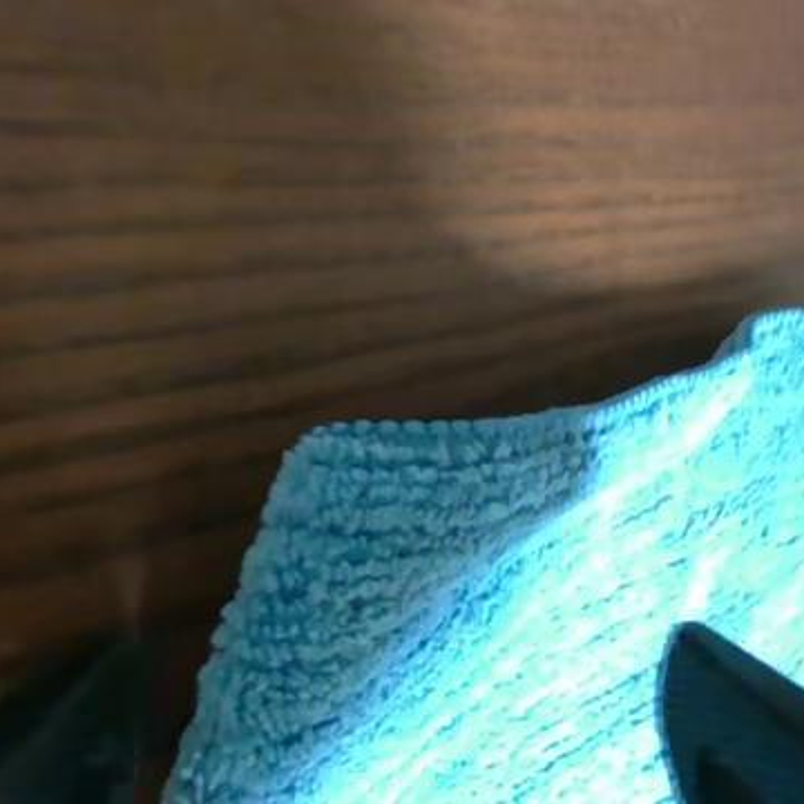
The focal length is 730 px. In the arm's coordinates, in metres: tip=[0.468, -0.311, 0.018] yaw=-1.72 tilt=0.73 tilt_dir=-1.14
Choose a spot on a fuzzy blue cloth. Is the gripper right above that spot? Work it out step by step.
Fuzzy blue cloth: pixel (485, 557)
Spot straight below the gripper: (353, 642)
Gap right in the picture ≈ 0.023 m
Gap up in the picture ≈ 0.009 m
Picture right, in the arm's axes = (cos(yaw), sin(yaw)) = (cos(-1.72), sin(-1.72)) = (-0.149, -0.989)
Picture up, in the arm's axes = (-sin(yaw), cos(yaw)) = (0.989, -0.149)
Move = gap right × picture right + gap up × picture up = 0.023 × (-0.149, -0.989) + 0.009 × (0.989, -0.149) = (0.005, -0.024) m
Goal = tip + move = (0.468, -0.311) + (0.005, -0.024) = (0.473, -0.335) m
Distance to move = √(0.005² + (-0.024)²) = 0.025 m
Lined up (within 0.02 m)? 0.025 ≥ 0.02, so no
